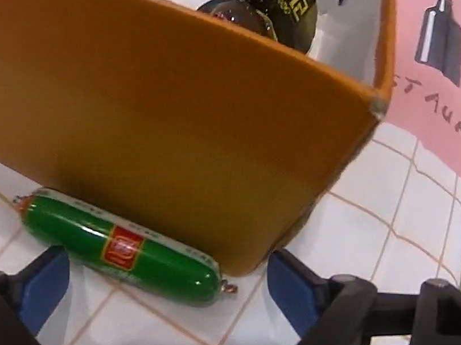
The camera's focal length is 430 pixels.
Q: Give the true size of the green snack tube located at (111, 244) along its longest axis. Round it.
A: 3 inches
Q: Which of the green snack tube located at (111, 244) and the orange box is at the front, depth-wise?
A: the orange box
